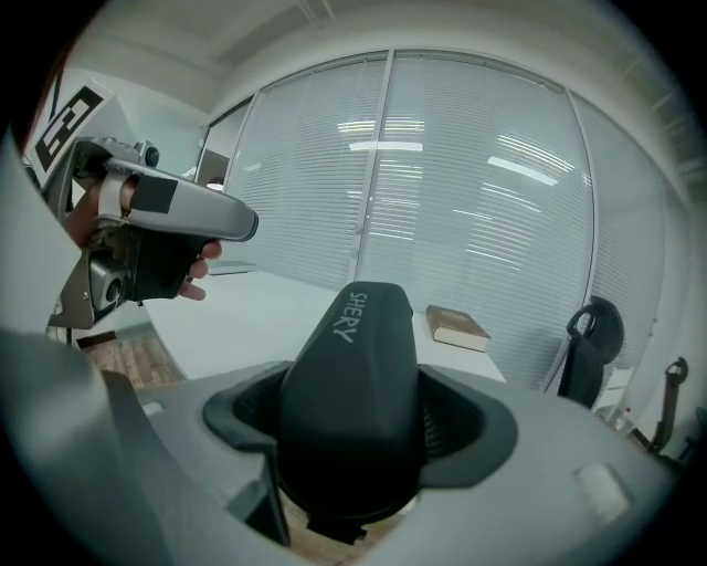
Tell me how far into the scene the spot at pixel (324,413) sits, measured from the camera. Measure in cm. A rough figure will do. 6 centimetres.
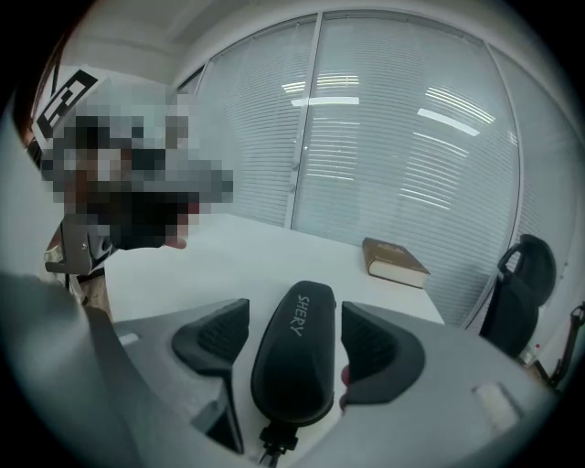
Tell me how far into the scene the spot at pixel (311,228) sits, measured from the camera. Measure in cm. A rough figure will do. 62 centimetres.
